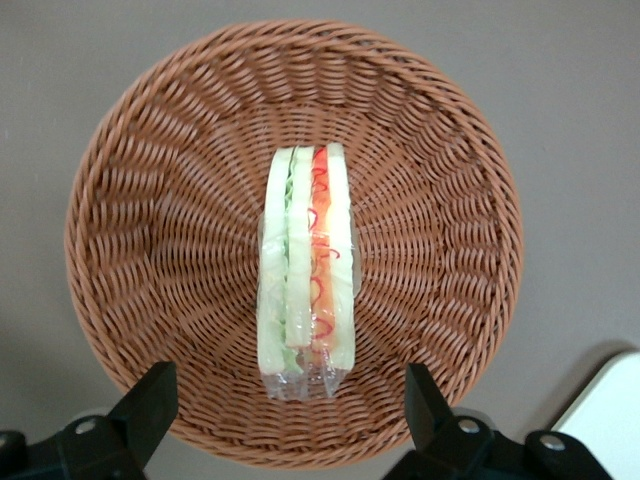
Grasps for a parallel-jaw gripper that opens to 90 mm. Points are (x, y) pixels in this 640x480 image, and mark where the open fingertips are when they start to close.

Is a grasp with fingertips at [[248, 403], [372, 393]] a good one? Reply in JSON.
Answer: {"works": false, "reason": "slips"}

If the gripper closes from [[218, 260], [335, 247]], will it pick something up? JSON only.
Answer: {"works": false, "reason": "finger_hits_object"}

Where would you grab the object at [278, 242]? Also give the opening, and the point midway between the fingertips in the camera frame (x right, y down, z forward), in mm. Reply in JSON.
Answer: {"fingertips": [[223, 300], [387, 295]], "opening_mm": 88, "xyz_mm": [-9, 28, 206]}

